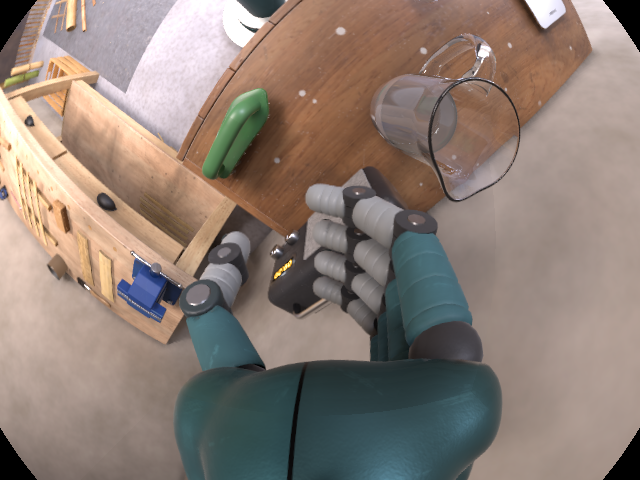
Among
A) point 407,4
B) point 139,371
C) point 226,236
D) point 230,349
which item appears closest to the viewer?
point 230,349

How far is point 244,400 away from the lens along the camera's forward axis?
0.03 meters

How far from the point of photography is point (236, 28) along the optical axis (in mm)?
664

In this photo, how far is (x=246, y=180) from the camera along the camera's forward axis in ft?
1.26

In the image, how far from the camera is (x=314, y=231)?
127 mm

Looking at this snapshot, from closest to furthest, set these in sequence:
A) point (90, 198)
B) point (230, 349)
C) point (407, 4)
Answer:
point (230, 349) → point (407, 4) → point (90, 198)

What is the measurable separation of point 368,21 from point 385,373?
0.40 m

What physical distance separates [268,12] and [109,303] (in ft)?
4.65

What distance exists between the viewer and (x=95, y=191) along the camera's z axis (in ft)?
1.57

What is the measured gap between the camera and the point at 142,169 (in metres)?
0.89

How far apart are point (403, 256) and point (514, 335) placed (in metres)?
0.25

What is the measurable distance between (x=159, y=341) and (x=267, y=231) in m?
0.93

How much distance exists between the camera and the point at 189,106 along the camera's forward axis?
926 millimetres

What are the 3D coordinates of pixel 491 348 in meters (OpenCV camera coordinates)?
(0.203, 0.129, 0.188)

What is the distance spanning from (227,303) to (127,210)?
0.78 meters

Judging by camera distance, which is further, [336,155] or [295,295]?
[336,155]

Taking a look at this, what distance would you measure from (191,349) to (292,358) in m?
0.80

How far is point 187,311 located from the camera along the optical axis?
3.35 inches

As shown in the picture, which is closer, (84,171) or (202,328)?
(202,328)

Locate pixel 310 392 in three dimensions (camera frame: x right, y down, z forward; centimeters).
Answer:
(-0.1, 2.4, 2.9)

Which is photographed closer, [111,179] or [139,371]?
[139,371]

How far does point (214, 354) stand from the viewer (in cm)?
6.8

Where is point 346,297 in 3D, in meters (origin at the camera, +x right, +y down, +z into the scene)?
(0.017, 0.037, 0.139)
